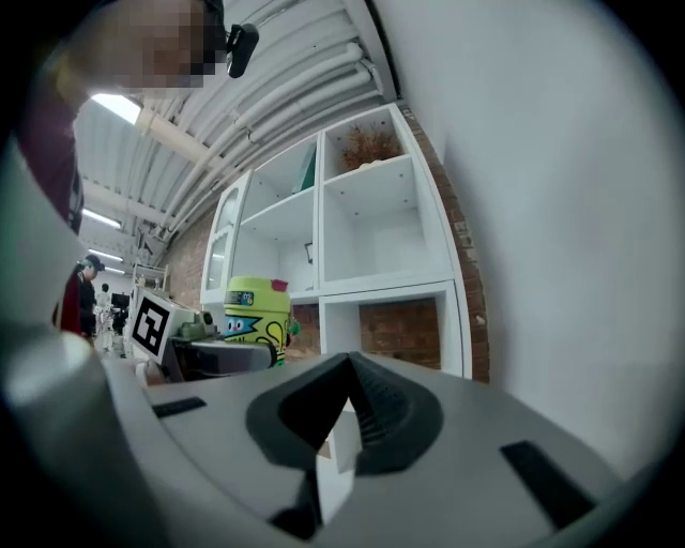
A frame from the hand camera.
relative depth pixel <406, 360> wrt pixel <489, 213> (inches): 6.6
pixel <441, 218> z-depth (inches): 11.6
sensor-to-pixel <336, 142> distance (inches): 22.3
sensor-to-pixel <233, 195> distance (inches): 27.8
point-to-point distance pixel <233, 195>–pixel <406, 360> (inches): 43.9
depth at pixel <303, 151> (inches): 24.0
